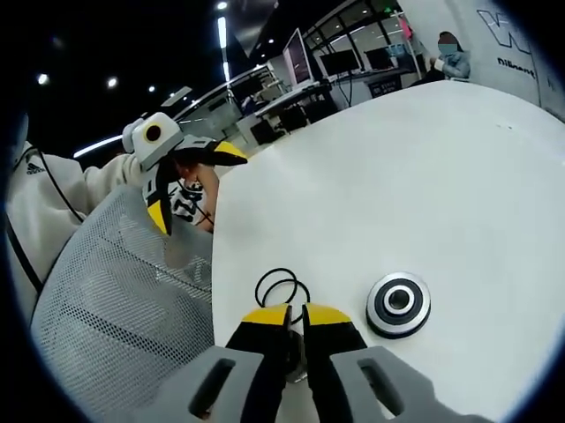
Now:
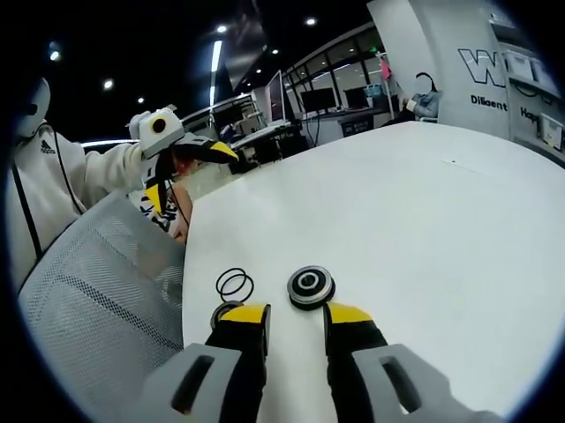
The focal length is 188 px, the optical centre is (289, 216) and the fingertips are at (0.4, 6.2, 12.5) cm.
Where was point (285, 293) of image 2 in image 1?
[361, 312]
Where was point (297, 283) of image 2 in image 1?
[381, 302]
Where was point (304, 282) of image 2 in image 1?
[392, 302]
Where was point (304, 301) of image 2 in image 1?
[393, 331]
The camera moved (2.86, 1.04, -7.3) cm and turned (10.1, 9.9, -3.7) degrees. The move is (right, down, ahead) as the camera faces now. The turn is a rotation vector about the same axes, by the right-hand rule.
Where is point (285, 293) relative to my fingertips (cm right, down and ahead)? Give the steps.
Match in image 1: (361, 312)
Lens distortion: too large to triangulate
Depth by eye ~ 18.0 cm
Right of the camera ~ -0.4 cm
Down from the camera ~ 7.8 cm
Offset = (right, down, depth) - fingertips = (-0.4, 7.8, 18.0) - (0.4, 6.2, 12.5) = (-0.8, 1.6, 5.5) cm
If I closed now, would that point be between the fingertips? no
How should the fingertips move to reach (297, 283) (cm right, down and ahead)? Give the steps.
Match in image 1: (381, 302)
Lens distortion: too large to triangulate
Depth by eye ~ 16.5 cm
Right of the camera ~ 0.7 cm
Down from the camera ~ 6.2 cm
Offset = (right, down, depth) - fingertips = (0.7, 6.2, 16.5) - (0.4, 6.2, 12.5) = (0.3, 0.0, 4.0) cm
If I closed now, would that point be between the fingertips? no
